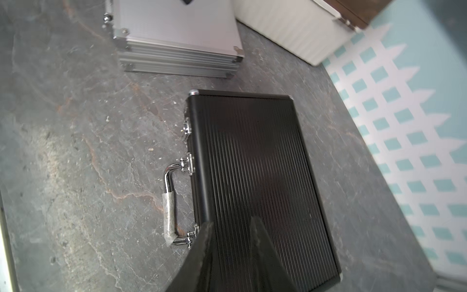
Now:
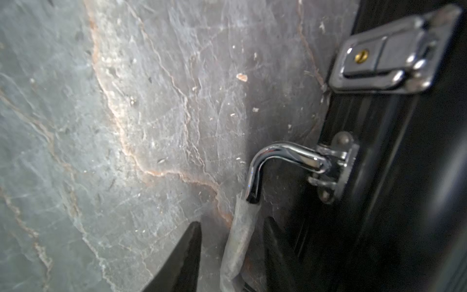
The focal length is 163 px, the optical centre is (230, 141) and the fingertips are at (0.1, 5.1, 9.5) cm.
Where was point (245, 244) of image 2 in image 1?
[170, 212]
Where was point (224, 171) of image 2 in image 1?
[154, 186]
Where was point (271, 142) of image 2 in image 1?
[171, 168]
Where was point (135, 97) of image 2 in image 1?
[109, 169]
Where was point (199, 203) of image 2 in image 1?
[145, 205]
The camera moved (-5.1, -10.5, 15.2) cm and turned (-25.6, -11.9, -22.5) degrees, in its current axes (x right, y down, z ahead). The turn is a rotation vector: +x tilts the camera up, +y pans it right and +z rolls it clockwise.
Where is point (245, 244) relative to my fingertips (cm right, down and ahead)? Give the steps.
Same point in image 1: (170, 212)
Lens distortion: small
Without the rotation = (170, 212) rotated by (25.6, 11.9, 22.5) degrees = (202, 116)
Parallax in y = 116 - 244 = -128 px
Pixels from centre = 116 - 141 = -25 px
Depth = (focal length * move down - pixels from centre * move ahead) / parallax = (163 * (-10.5) - (-25) * 15.2) / (-128) = (-1711.5 - (-380)) / (-128) = -1331.5 / (-128) = 10.4 cm
Right of the camera ~ 1.0 cm
Down from the camera ~ 6.1 cm
Offset = (right, down, depth) - fingertips = (1.0, 6.1, 10.4) - (0.1, 5.1, 9.5) = (0.9, 1.0, 0.9) cm
Between the fingers? maybe
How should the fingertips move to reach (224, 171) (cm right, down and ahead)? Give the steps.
Same point in image 1: (154, 186)
Lens distortion: small
Without the rotation = (154, 186) rotated by (25.6, 11.9, 22.5) degrees = (194, 88)
Parallax in y = 88 - 171 = -83 px
Pixels from centre = 88 - 141 = -53 px
Depth = (focal length * move down - pixels from centre * move ahead) / parallax = (163 * (-10.5) - (-53) * 15.2) / (-83) = (-1711.5 - (-805.6)) / (-83) = -905.9 / (-83) = 10.9 cm
Right of the camera = (x - centre x) * depth / focal length = (224 - 230) * 10.9 / 163 = -0.4 cm
Down from the camera = (y - centre y) * depth / focal length = (171 - 141) * 10.9 / 163 = 2.0 cm
Offset = (right, down, depth) - fingertips = (-0.4, 2.0, 10.9) - (0.1, 5.1, 9.5) = (-0.5, -3.1, 1.4) cm
Between the fingers? no
